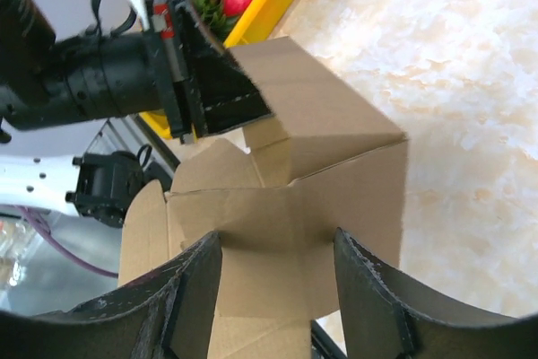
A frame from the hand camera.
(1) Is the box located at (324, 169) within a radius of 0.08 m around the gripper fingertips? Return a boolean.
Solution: True
